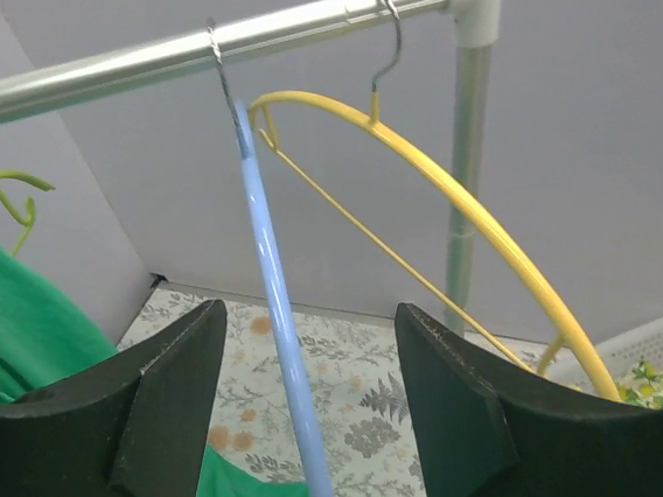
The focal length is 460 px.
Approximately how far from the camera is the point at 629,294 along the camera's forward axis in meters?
0.631

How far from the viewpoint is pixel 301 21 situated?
0.231 metres

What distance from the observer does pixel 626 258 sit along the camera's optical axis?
0.592m

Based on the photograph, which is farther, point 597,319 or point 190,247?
point 190,247

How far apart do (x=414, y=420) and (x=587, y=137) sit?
0.486m

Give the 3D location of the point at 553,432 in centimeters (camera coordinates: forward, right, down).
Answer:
(5.3, 2.6, 2.1)

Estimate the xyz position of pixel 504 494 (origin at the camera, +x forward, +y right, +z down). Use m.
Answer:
(0.068, 0.026, 0.037)

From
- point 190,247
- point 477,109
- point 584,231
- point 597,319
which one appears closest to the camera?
point 477,109

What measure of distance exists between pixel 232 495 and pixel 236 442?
100 mm

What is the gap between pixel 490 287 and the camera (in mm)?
685

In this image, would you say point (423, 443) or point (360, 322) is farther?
point (360, 322)

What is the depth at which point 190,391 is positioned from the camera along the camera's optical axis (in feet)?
0.347

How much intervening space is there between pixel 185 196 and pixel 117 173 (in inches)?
4.67

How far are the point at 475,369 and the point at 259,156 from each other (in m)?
0.577

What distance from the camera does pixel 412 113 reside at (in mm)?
534

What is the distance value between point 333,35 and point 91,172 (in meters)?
0.626

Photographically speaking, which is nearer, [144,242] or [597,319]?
[597,319]

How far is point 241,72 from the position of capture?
1.797ft

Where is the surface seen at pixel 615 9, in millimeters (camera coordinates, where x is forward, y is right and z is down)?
(421, 255, -215)

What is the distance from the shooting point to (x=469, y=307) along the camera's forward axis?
726 mm

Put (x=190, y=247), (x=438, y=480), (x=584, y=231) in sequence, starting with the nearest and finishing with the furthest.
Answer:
1. (x=438, y=480)
2. (x=584, y=231)
3. (x=190, y=247)

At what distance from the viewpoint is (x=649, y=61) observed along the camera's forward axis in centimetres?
44.0

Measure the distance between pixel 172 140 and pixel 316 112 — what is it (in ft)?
0.751
